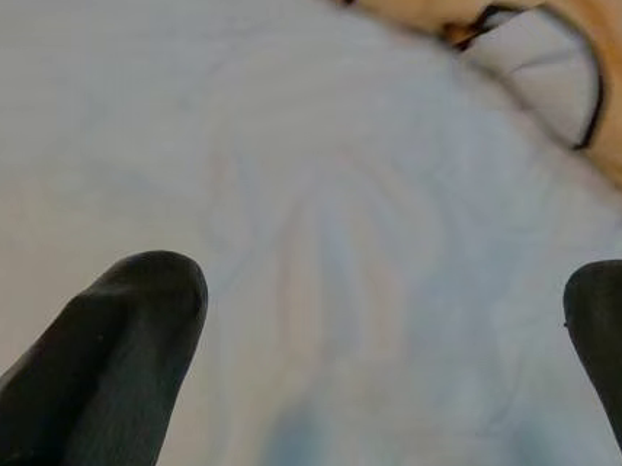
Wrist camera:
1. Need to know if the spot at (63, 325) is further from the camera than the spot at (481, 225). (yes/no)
no
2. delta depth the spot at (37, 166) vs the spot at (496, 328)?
About 1.4 inches.
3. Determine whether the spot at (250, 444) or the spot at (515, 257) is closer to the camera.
That's the spot at (250, 444).
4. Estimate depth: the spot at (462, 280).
About 9.3 inches from the camera.
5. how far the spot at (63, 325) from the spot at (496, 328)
7.2 inches
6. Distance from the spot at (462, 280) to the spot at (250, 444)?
Looks like 4.1 inches.
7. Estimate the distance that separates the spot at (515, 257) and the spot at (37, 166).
Looks like 8.2 inches.
